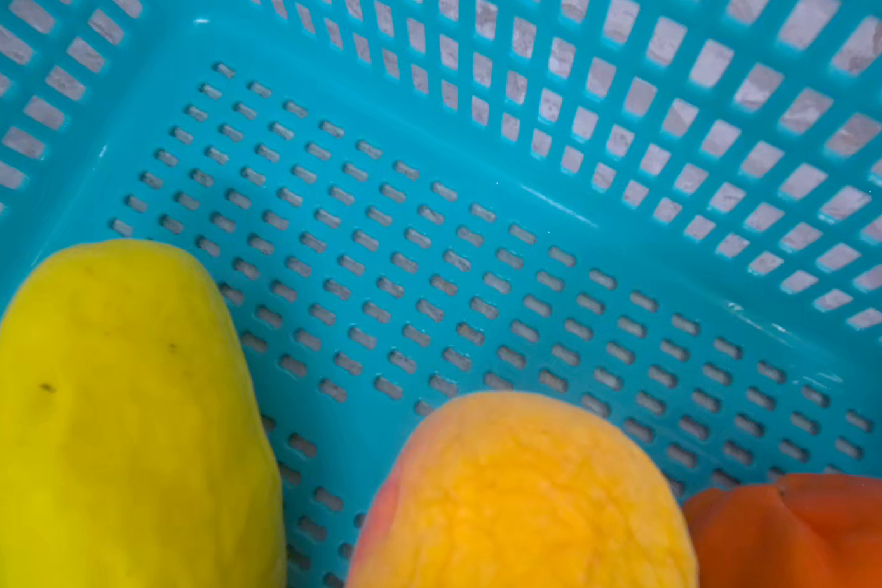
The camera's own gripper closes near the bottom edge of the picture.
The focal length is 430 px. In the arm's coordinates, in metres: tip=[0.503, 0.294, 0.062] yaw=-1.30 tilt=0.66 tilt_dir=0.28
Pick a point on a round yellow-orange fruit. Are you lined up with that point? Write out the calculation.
Round yellow-orange fruit: at (511, 550)
Where the gripper would land if lowered vertically: (498, 572)
Gap right in the picture ≈ 0.002 m
Gap up in the picture ≈ 0.014 m
Picture right, in the arm's axes = (cos(yaw), sin(yaw)) = (cos(-1.30), sin(-1.30)) = (0.267, -0.964)
Picture up, in the arm's axes = (-sin(yaw), cos(yaw)) = (0.964, 0.267)
Move = gap right · picture right + gap up · picture up = 0.002 · (0.267, -0.964) + 0.014 · (0.964, 0.267) = (0.014, 0.002) m
Target = tip + move = (0.503, 0.294) + (0.014, 0.002) = (0.517, 0.296) m
Length of the move = √(0.014² + 0.002²) = 0.014 m
Lined up (within 0.02 m)? 0.014 < 0.02, so yes
